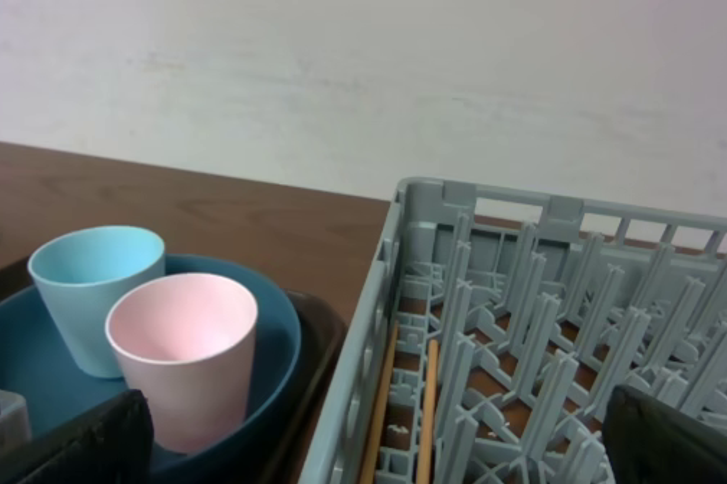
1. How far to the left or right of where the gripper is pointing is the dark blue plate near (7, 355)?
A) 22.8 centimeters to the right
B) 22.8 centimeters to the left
B) 22.8 centimeters to the left
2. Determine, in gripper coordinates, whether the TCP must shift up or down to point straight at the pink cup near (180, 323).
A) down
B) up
A) down
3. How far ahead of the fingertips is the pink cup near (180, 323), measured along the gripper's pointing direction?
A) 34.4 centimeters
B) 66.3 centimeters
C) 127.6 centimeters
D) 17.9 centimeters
D) 17.9 centimeters
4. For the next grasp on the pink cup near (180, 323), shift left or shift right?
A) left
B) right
A) left
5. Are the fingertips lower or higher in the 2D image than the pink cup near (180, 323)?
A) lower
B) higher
A) lower
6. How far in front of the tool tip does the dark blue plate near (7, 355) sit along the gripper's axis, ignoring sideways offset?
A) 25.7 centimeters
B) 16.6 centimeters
B) 16.6 centimeters
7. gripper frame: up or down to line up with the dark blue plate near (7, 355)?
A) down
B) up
A) down
